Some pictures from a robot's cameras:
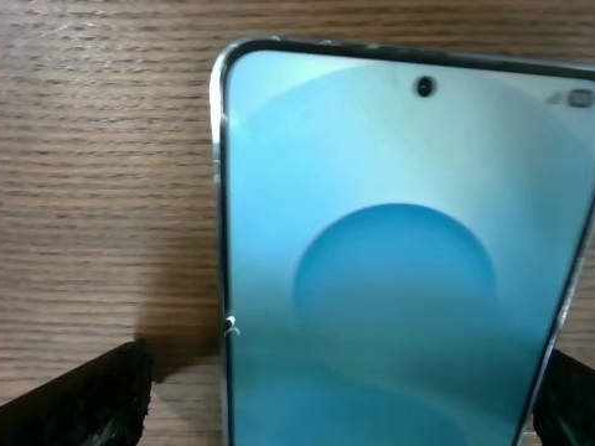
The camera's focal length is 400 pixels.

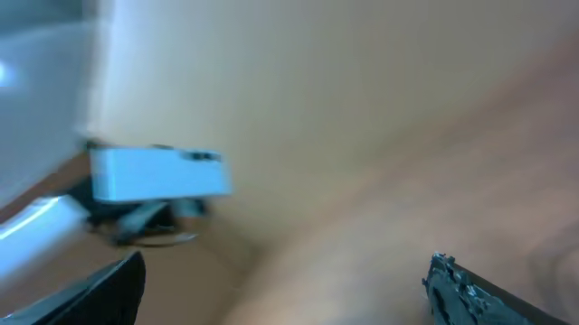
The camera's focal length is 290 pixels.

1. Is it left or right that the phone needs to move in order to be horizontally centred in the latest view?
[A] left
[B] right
B
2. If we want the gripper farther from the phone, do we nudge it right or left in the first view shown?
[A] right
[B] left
B
